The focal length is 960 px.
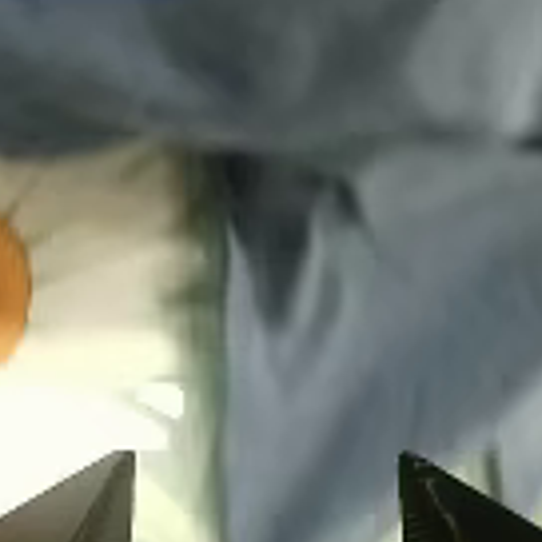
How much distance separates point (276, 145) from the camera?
211 mm

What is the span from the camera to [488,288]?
1.016 feet

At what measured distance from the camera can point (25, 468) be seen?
0.19 metres

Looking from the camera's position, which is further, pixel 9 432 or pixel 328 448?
pixel 328 448

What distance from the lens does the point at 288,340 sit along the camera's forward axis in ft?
0.79

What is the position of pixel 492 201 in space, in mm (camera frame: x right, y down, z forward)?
(67, -21, 290)

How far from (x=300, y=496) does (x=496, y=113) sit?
12.2 centimetres

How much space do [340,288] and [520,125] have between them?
3.21 inches

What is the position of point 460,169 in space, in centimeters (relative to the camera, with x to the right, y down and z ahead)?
(5.3, -2.8, 26.9)

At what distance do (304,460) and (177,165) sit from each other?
10.9cm

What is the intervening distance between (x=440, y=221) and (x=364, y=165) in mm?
46

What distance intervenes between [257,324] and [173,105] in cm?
6.4

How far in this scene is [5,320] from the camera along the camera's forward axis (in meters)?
0.17

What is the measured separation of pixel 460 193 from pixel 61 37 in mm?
143

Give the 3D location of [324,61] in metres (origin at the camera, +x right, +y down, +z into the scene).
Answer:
(0.012, -0.046, 0.215)

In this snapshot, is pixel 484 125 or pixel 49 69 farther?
pixel 484 125

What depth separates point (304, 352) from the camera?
0.25 meters

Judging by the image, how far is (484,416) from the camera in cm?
34.1

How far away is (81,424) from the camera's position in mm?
197

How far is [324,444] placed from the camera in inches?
10.69

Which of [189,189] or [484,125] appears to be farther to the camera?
[484,125]
